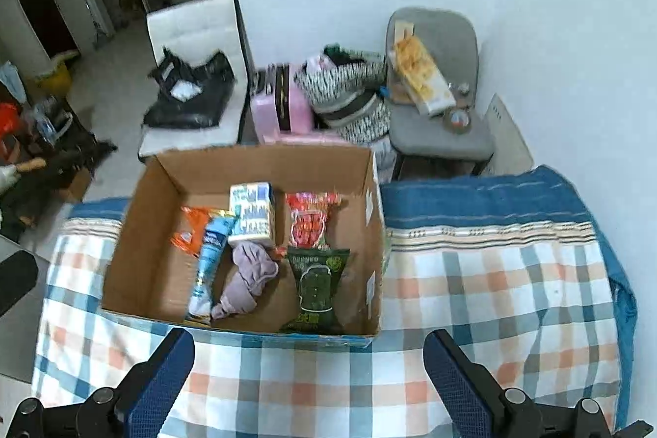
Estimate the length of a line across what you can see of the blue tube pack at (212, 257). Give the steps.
True size ≈ 15.6 cm
Endpoints: (195, 322), (225, 211)
Size in pixels = √((225 − 195)² + (322 − 211)²) = 115 px
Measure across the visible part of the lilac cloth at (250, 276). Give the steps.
True size ≈ 9.4 cm
Endpoints: (236, 314), (261, 247)
Size in pixels = √((261 − 236)² + (314 − 247)²) = 72 px
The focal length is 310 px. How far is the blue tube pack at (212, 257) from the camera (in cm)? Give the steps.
Distance from the camera = focal length × true size ÷ size in pixels = 310 × 15.6 ÷ 115 = 42.1 cm
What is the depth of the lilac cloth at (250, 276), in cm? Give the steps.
Distance from the camera = focal length × true size ÷ size in pixels = 310 × 9.4 ÷ 72 = 40.5 cm
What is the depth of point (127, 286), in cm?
36.0
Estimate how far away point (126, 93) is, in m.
1.877
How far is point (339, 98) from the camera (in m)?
0.902
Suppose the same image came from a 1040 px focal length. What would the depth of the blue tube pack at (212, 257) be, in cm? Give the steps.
Distance from the camera = focal length × true size ÷ size in pixels = 1040 × 15.6 ÷ 115 = 141.1 cm
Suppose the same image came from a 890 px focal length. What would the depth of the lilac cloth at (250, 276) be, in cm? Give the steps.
Distance from the camera = focal length × true size ÷ size in pixels = 890 × 9.4 ÷ 72 = 116.2 cm
